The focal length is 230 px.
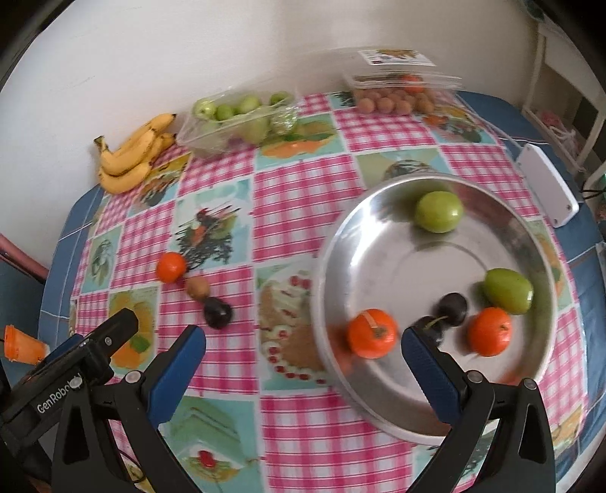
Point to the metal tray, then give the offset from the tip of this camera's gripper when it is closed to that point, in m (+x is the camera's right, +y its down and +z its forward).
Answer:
[379,402], offset (0.054, 0.065, 0.008)

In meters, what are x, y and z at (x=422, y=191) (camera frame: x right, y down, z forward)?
(0.116, -0.067, 0.195)

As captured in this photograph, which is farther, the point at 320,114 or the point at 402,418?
the point at 320,114

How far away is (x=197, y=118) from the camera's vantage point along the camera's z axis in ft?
0.975

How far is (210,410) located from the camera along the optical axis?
0.565ft

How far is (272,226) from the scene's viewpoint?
0.784ft

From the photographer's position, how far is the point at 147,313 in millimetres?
230

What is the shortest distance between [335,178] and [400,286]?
13.8cm

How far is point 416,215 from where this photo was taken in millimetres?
196

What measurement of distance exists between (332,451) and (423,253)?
0.627 ft

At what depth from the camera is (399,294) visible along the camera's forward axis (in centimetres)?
18.5

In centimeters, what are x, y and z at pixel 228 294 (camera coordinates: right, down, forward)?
(-7.2, 3.3, 21.8)

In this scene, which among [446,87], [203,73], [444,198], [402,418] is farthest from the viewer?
[203,73]

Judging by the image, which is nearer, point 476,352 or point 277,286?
point 476,352

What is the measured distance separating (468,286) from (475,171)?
6.19 inches

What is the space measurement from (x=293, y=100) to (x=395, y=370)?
322 millimetres

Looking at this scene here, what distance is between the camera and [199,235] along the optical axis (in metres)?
0.258

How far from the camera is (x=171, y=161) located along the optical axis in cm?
35.5
